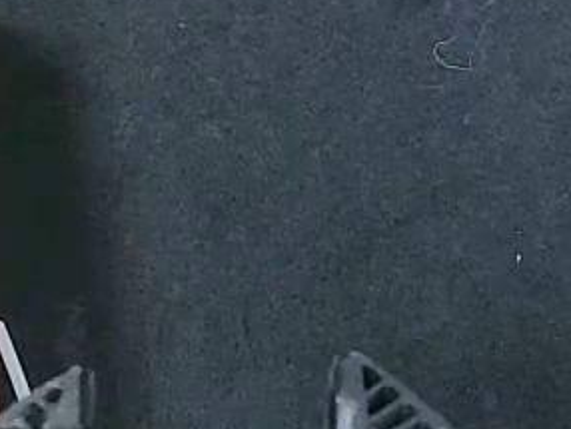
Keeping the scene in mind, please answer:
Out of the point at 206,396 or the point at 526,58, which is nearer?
the point at 206,396

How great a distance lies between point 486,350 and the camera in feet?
0.676

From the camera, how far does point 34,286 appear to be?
0.683 ft

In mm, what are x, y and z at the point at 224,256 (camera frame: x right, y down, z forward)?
(-14, 10, 214)

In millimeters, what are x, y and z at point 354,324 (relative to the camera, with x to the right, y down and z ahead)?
(16, 25, 208)

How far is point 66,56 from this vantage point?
24.1cm

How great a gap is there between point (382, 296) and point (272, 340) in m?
0.027

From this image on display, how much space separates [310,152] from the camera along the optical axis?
229 mm

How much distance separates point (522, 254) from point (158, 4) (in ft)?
0.381

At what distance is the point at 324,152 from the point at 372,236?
0.026 metres

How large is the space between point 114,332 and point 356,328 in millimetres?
55

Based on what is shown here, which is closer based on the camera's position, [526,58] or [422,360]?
[422,360]

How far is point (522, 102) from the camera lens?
0.782 feet

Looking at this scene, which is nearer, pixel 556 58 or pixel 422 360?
pixel 422 360

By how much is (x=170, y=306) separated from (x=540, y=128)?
10.2cm

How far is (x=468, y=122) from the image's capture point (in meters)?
0.235

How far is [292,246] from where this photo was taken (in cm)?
21.6

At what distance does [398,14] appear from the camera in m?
0.251

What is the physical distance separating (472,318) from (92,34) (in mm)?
124

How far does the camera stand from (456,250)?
0.714 feet

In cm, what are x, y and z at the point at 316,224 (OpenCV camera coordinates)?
(0.7, 0.2, 22.0)
